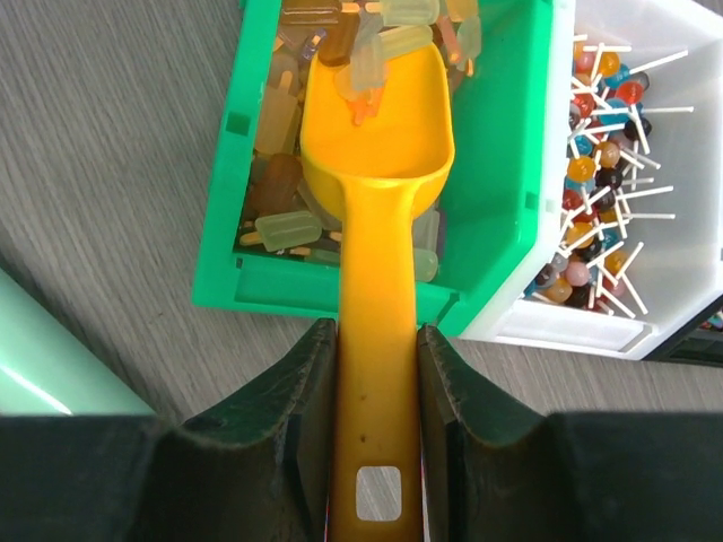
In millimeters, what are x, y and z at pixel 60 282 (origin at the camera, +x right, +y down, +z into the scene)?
(-119, 5, 199)

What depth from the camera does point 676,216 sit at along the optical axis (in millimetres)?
247

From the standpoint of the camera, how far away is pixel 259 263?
18.0 centimetres

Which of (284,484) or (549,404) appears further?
(549,404)

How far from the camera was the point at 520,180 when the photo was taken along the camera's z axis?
189mm

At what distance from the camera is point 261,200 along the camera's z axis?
0.20m

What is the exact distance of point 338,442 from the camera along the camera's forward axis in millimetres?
114

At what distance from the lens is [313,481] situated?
9.0 cm

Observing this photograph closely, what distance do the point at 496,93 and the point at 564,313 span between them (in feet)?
0.35

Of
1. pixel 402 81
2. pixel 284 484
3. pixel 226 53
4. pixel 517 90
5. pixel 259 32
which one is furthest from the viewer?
pixel 226 53

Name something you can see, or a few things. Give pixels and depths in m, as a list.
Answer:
- green bin (502, 169): 0.200 m
- orange scoop (380, 147): 0.167 m

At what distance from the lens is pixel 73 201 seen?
203 millimetres

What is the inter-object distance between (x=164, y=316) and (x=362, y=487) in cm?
13.5

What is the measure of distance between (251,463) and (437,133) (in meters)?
0.14

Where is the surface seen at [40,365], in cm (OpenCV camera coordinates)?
(-10.9, 3.2, 17.0)

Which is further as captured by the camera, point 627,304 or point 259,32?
point 627,304

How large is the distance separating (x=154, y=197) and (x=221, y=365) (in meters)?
0.08

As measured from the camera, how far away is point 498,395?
0.09 meters
